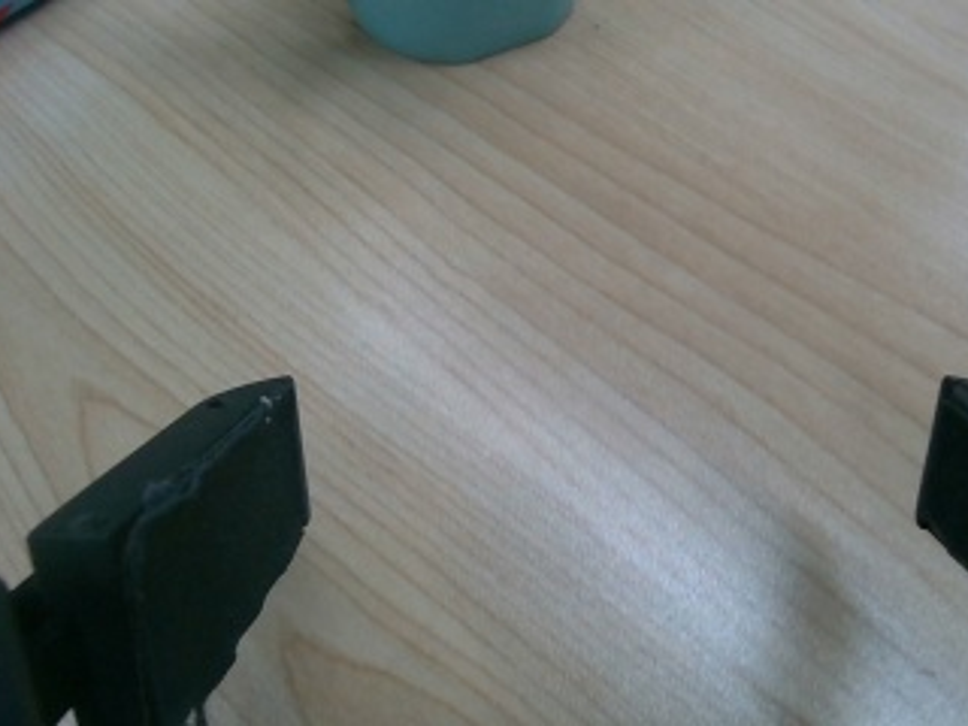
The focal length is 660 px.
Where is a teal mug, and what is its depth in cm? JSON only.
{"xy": [443, 31], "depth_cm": 18.3}
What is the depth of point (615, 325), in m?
0.144
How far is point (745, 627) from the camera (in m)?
0.113
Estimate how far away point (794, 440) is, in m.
0.130
